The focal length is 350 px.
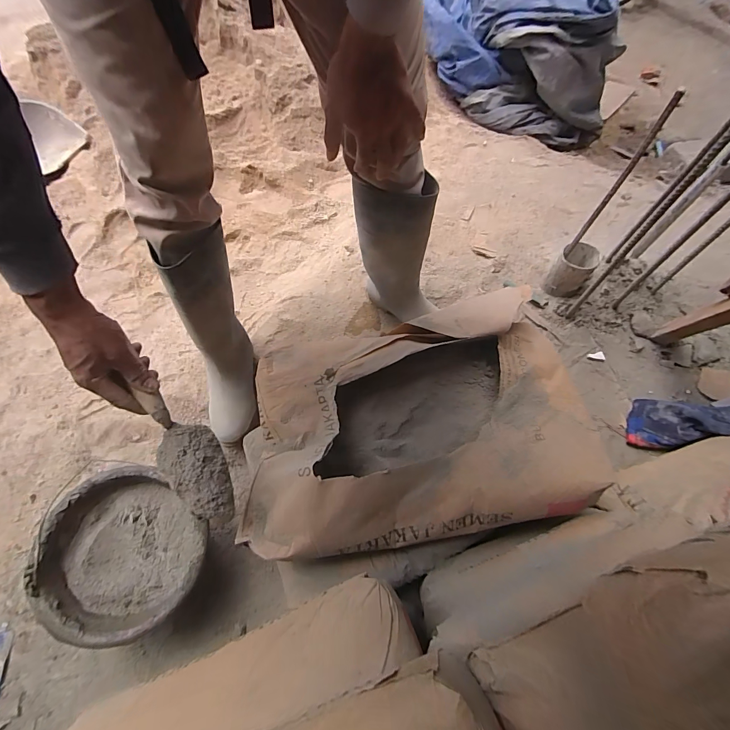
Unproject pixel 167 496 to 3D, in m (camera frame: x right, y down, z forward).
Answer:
(-0.351, 0.234, 0.624)

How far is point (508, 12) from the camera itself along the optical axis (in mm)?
1116

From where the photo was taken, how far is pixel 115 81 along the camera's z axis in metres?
0.386

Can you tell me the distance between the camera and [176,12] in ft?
1.229

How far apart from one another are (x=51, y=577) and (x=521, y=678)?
664 millimetres

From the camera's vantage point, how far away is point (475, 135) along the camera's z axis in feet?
4.161

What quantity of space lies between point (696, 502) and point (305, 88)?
1.630m

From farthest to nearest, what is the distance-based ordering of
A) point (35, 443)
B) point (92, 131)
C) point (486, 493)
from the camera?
point (92, 131) > point (35, 443) > point (486, 493)

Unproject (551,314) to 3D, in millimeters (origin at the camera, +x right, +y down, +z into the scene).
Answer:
(489, -132, 923)

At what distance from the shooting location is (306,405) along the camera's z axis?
0.616m

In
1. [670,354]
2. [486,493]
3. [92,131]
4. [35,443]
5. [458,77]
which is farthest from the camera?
[92,131]

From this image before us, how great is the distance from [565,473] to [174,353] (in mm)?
884

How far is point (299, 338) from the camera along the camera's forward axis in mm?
903

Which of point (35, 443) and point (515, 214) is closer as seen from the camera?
point (35, 443)

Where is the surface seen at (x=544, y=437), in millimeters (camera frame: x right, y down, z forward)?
(300, 121, 590)

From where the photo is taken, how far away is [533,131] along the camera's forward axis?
1335 mm

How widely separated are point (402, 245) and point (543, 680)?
0.654 metres

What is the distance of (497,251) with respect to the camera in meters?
1.048

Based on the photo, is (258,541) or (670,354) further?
(670,354)

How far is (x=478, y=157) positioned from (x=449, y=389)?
96.1 cm

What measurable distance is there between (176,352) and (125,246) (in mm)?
467

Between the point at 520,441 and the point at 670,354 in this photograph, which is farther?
the point at 670,354

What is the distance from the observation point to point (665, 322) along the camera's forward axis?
3.117 feet
